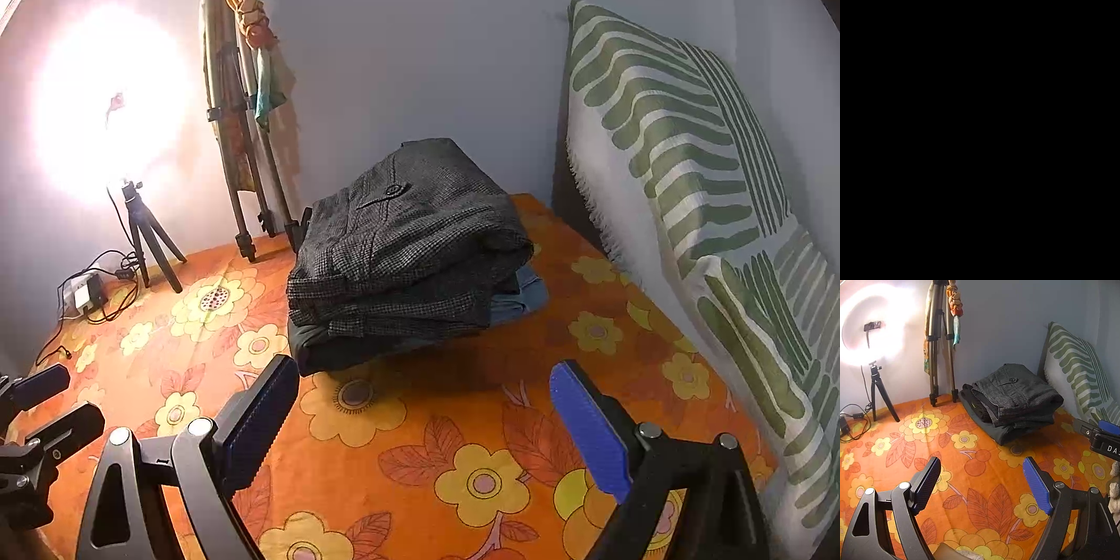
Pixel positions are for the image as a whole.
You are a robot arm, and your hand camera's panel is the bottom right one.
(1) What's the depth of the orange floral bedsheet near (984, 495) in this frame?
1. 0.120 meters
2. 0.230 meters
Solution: 2. 0.230 meters
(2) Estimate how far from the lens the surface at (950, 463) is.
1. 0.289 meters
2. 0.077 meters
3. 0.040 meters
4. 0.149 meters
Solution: 1. 0.289 meters
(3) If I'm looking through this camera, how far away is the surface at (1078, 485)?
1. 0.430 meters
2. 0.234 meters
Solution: 2. 0.234 meters
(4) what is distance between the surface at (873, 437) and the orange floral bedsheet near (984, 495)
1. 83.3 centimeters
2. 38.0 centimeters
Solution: 2. 38.0 centimeters
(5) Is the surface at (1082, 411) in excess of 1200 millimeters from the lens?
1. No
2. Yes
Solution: 1. No
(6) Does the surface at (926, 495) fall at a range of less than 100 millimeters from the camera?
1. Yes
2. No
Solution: 1. Yes
